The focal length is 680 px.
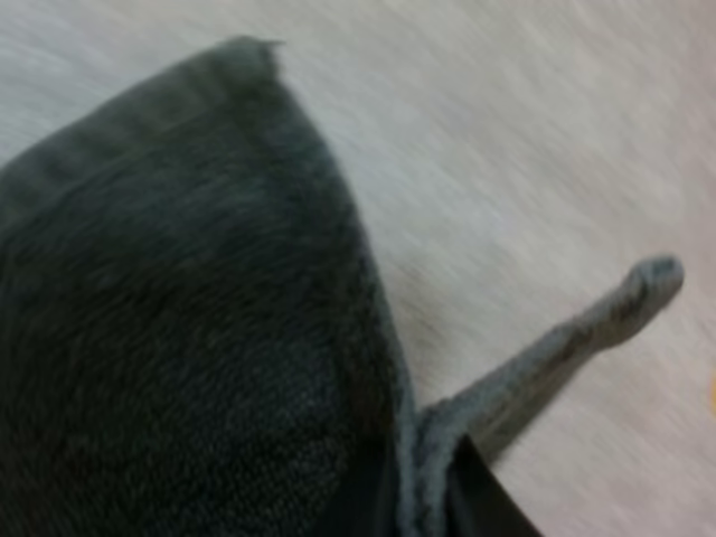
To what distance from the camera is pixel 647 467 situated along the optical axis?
1.123 feet

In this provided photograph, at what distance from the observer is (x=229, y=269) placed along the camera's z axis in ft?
0.463

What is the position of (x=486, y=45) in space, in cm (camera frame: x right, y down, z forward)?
(5.8, -11.2, 32.9)

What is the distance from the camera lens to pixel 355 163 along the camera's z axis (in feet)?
0.881

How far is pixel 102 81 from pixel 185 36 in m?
0.036

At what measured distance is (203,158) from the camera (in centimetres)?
14.5

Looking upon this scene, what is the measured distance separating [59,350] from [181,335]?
0.022 m

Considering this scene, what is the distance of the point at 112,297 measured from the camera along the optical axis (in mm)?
133

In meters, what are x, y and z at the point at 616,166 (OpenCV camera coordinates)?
(0.137, -0.062, 0.375)

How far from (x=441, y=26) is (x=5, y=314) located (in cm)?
24.5

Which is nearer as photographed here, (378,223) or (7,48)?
(7,48)

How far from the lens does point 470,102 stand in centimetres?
31.5

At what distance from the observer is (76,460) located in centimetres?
12.6

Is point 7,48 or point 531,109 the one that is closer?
point 7,48

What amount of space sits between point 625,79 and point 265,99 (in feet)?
0.988

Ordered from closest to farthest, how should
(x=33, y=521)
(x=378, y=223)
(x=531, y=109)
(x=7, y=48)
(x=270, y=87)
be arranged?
(x=33, y=521) < (x=270, y=87) < (x=7, y=48) < (x=378, y=223) < (x=531, y=109)

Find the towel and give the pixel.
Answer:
(627, 302)

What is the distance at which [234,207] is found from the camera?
5.73 inches
